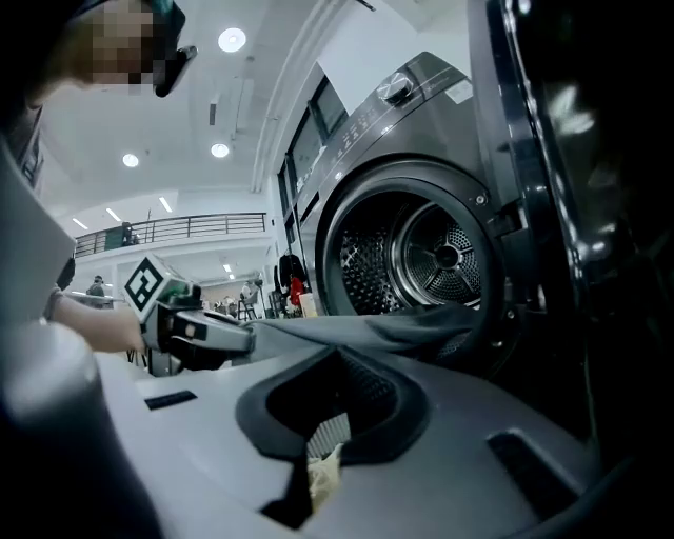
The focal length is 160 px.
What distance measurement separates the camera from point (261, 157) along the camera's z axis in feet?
13.52

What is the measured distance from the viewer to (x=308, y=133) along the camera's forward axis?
121.65 inches

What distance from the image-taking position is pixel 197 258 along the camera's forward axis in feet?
14.64

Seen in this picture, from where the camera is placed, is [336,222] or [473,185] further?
[336,222]

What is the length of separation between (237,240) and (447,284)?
5.68 metres

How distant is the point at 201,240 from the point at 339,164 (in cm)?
569.7

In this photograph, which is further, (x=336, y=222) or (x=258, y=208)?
(x=258, y=208)

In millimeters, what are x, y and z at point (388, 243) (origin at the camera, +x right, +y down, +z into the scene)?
(250, -117, 729)

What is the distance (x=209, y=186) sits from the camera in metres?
4.54

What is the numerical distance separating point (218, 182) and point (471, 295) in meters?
7.07

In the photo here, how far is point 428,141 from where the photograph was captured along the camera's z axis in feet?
0.55

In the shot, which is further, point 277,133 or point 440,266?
point 277,133

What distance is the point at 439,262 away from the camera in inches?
23.66

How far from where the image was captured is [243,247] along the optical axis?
15.928 feet

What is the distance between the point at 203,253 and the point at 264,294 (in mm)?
2591

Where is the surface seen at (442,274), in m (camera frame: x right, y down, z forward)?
(0.456, 0.026, 0.598)

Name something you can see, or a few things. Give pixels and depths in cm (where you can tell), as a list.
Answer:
- drum (421, 259): 67.1 cm
- garment (358, 331)

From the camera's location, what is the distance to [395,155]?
8.43 inches
